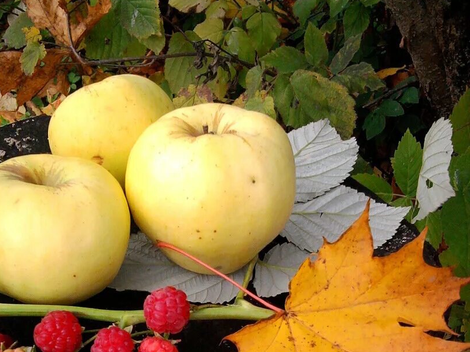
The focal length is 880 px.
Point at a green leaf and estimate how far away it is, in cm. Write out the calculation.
Location: (325, 100)
Opposite edges: (293, 73), (353, 126)
Size in pixels = √((353 − 293)² + (126 − 73)²) = 80 px
Actual size ≈ 5.4 cm
Depth = focal length × actual size / size in pixels = 880 × 5.4 / 80 = 59.4 cm
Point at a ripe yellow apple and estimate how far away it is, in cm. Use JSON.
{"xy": [44, 227], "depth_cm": 36.4}
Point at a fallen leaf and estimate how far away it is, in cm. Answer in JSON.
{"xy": [47, 8], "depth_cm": 54.9}
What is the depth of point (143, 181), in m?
0.38
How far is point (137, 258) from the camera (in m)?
0.42
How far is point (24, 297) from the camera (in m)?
0.38
